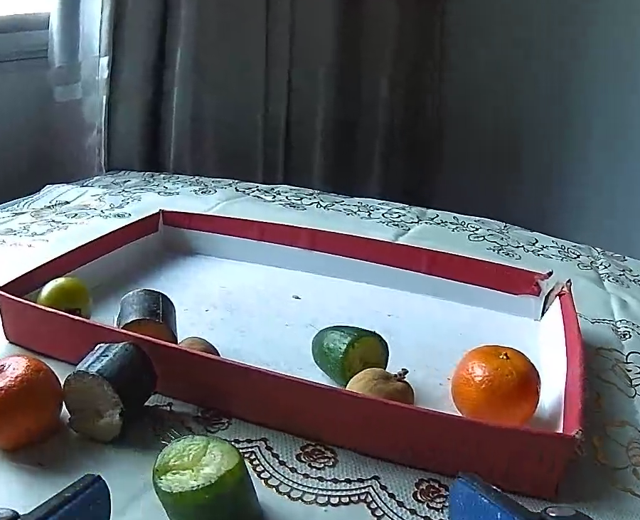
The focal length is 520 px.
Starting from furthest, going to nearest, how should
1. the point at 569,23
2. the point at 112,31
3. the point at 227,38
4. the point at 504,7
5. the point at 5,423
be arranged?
the point at 504,7 → the point at 569,23 → the point at 227,38 → the point at 112,31 → the point at 5,423

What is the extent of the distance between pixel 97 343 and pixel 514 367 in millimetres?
203

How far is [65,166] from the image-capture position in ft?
2.790

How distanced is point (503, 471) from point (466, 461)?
1.7cm

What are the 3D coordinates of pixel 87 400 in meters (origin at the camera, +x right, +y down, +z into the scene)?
(-0.101, 0.059, 0.211)

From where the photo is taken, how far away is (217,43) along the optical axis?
0.873 meters

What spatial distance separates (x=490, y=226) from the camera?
1.998 feet

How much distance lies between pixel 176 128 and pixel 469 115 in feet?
2.505

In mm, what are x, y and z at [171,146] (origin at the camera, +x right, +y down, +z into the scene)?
(-243, -194, 854)

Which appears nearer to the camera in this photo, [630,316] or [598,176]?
[630,316]

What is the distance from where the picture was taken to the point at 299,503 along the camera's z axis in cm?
19.1

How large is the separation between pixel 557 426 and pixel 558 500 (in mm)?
39

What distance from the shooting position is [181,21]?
792mm

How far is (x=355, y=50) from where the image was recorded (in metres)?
1.192

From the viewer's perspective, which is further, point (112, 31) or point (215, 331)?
point (112, 31)

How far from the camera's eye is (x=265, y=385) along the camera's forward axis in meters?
0.221

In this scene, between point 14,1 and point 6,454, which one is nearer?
point 6,454

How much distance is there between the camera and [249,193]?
666 mm

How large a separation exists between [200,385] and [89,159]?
71.0cm

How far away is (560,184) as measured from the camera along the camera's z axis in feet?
3.728

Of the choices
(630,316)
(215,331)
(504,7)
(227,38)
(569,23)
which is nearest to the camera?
(215,331)

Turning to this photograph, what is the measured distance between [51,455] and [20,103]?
33.96 inches

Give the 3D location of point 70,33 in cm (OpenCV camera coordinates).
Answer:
(-41.6, -41.3, 79.7)
